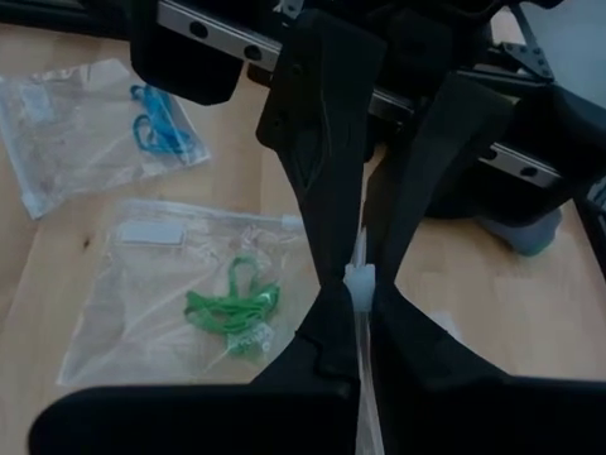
* **nearest pick (pixel <596, 306>, pixel <118, 402>):** pixel <118, 402>
* **Distance (pixel <174, 372>, pixel <568, 234>) (cm):** 40.0
* **camera depth of pixel <376, 111> (cm):** 16.1
* **Distance (pixel <118, 402>, pixel <409, 207>) (cm):** 10.2
